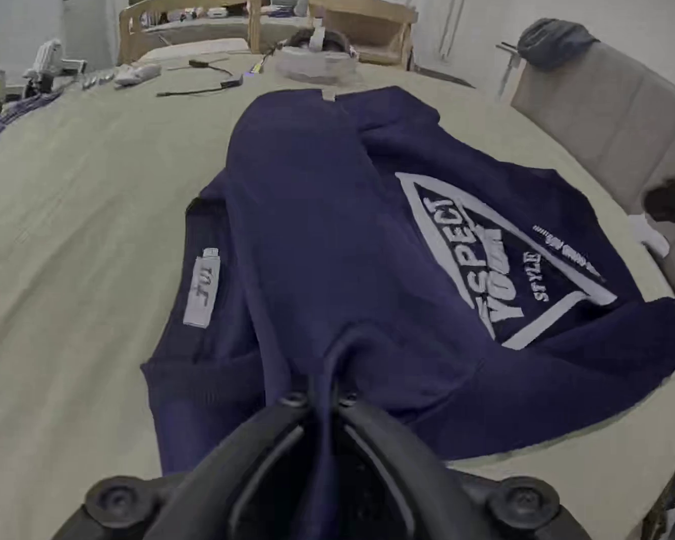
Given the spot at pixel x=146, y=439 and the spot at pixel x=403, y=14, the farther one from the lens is the spot at pixel x=403, y=14.
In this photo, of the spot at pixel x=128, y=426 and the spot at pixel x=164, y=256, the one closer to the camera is the spot at pixel x=128, y=426.
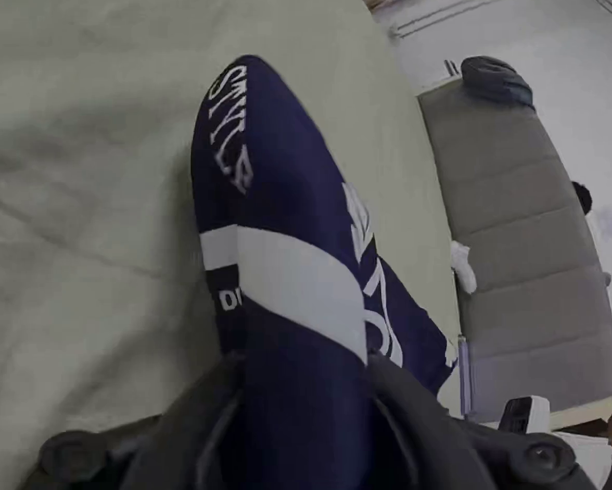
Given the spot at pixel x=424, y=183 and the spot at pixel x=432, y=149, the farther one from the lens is the spot at pixel x=432, y=149.
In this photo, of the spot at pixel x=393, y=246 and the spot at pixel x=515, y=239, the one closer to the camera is the spot at pixel x=393, y=246.
